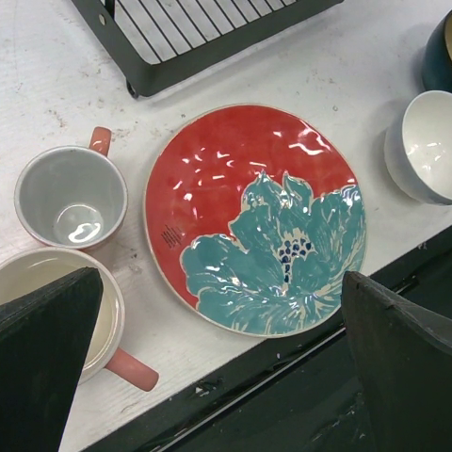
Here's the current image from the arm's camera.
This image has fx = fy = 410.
Operator: Tell me the width of the teal flower in the real world. (in centimetres) Round it. Digits only.
Robot: 16
Operator: Who is nearer to the camera, the white bowl at (437, 146) or the plate?
Robot: plate
Operator: what's the real distance the plate at (257, 225) to the white bowl at (437, 146)
(in centimetres) Round it. Digits only.
Robot: 23
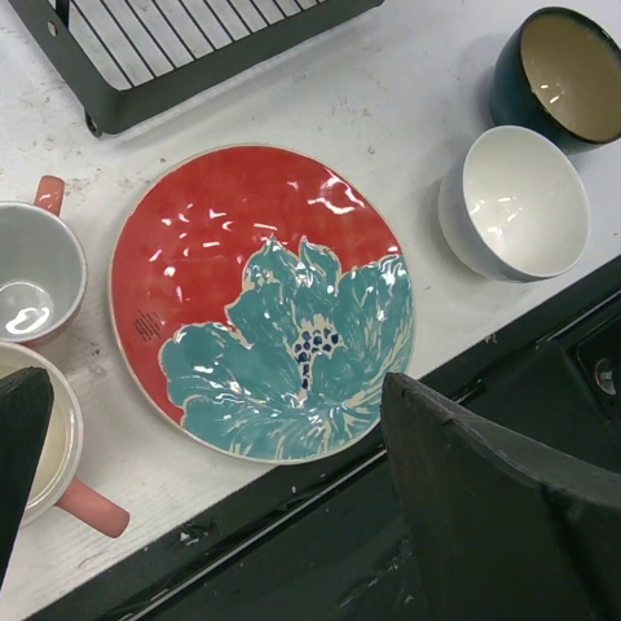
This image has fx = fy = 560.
Operator: Tell me the width of the white bowl at (512, 197) in the real world. (in centimetres) Round it. Digits only.
Robot: 11
Operator: Who is nearer to the camera, the white bowl at (512, 197) or the plate?
Robot: plate
Operator: what's the real distance the teal flower at (276, 374) to the plate at (261, 283)
(in centimetres) Round it. Digits only.
Robot: 6
